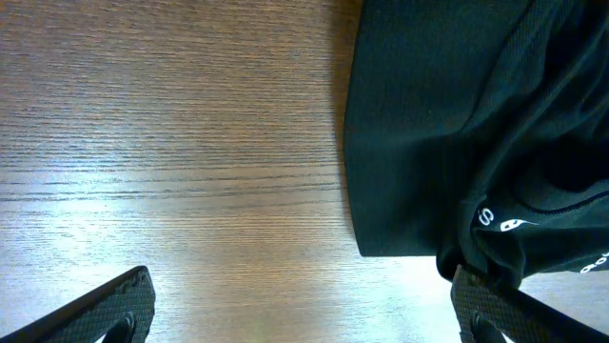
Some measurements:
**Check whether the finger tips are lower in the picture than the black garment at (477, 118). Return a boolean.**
True.

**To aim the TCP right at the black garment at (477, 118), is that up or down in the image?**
Up.

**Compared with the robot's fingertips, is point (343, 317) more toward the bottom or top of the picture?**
Bottom.

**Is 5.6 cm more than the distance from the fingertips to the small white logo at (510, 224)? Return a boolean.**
False

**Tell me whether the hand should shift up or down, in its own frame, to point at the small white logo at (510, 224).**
Down.

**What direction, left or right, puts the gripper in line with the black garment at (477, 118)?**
Right.

